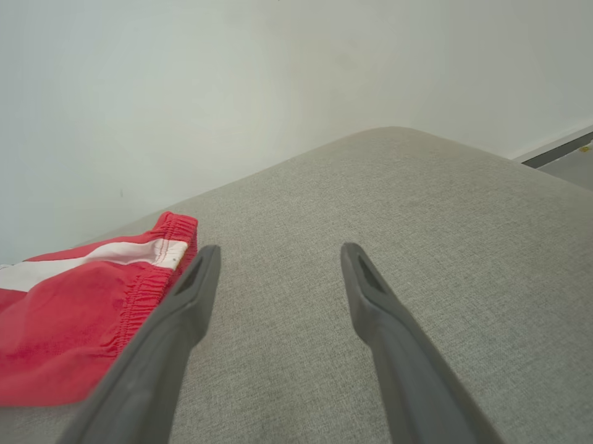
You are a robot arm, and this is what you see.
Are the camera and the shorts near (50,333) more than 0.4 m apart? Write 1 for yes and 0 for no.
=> 0
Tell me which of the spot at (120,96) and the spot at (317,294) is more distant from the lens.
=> spot at (120,96)
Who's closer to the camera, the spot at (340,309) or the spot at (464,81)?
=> spot at (340,309)
